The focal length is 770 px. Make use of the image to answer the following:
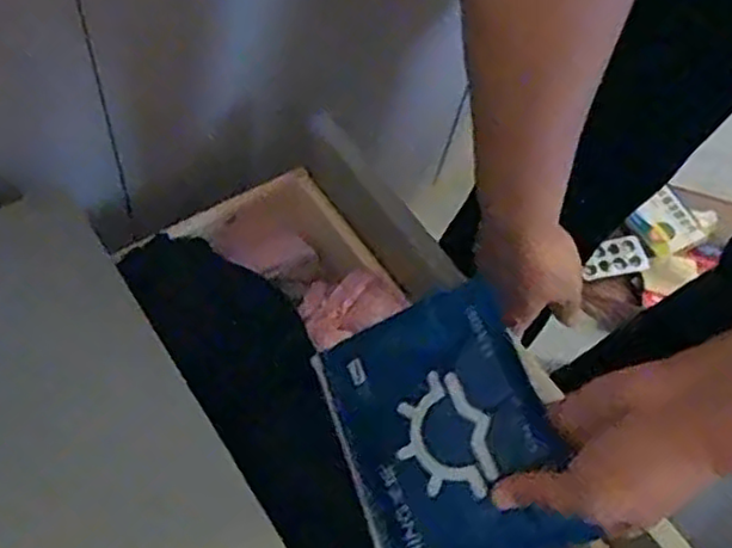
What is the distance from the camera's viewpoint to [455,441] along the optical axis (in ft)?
1.431

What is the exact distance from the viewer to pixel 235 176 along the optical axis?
69.9 cm

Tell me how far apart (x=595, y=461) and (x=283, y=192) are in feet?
1.143

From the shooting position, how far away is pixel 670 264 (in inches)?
43.55

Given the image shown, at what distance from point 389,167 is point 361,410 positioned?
45.1 centimetres

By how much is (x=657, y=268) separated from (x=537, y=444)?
76.4 cm

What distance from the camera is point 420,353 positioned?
0.457 m

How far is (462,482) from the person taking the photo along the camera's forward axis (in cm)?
43.1

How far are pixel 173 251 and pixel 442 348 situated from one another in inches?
9.73

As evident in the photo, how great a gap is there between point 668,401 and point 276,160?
445mm

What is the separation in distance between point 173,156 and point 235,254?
97 millimetres

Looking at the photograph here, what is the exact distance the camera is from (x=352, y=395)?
46.8cm

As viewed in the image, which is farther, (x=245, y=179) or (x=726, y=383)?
(x=245, y=179)

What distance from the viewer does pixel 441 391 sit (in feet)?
1.464

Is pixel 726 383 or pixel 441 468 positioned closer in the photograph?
pixel 726 383

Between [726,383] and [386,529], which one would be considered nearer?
[726,383]

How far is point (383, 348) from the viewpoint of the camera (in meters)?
0.467

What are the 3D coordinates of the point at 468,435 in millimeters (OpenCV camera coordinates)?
(57, 90, 434)

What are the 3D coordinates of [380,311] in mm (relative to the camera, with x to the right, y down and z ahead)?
(10, 27, 568)

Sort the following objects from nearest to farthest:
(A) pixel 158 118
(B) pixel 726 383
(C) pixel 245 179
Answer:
1. (B) pixel 726 383
2. (A) pixel 158 118
3. (C) pixel 245 179

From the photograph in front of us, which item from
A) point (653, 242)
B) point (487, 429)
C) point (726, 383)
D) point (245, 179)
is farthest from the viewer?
point (653, 242)

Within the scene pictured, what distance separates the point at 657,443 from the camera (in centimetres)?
37.1

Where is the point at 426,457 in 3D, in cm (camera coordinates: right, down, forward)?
(3.4, 10.5, 44.0)
